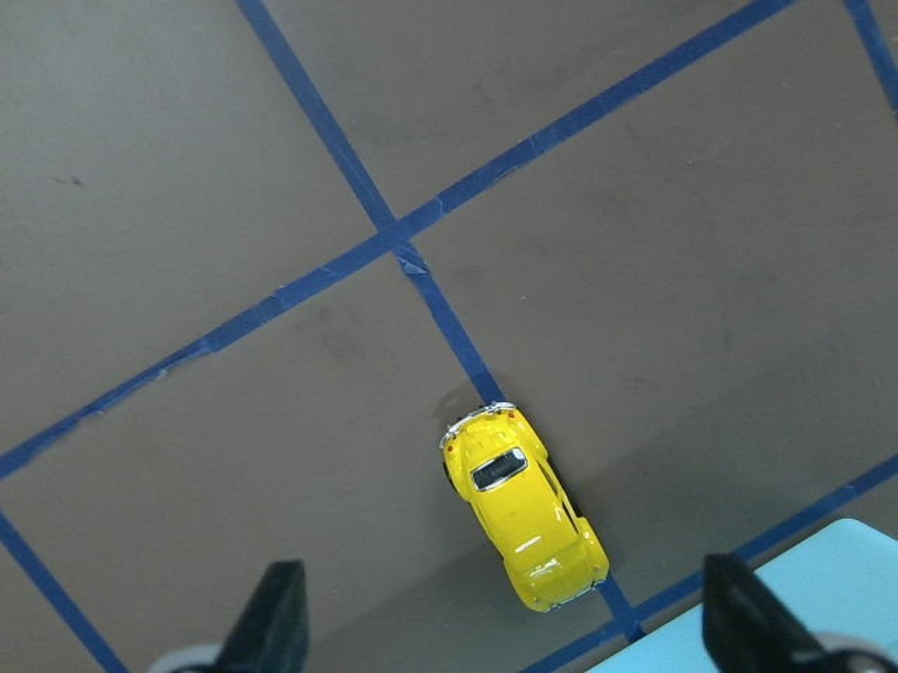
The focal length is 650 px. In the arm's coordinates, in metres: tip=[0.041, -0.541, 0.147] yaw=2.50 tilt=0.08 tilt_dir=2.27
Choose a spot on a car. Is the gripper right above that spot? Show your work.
Car: pixel (497, 466)
Where the gripper would land: (449, 410)
Offset right in the image: about 0.019 m
Offset up in the image: about -0.020 m
Image right, in the arm's axes = (cos(yaw), sin(yaw)) = (cos(2.50), sin(2.50)) = (-0.801, 0.598)
Image up, in the arm's axes = (-sin(yaw), cos(yaw)) = (-0.598, -0.801)
Move = offset right * image right + offset up * image up = 0.019 * (-0.801, 0.598) + (-0.020) * (-0.598, -0.801) = (-0.003, 0.027) m
New position = tip + move = (0.041, -0.541) + (-0.003, 0.027) = (0.038, -0.514) m
Length of the move = sqrt((-0.003)^2 + 0.027^2) = 0.027 m
Lined up (within 0.02 m)? 0.027 >= 0.02, so no
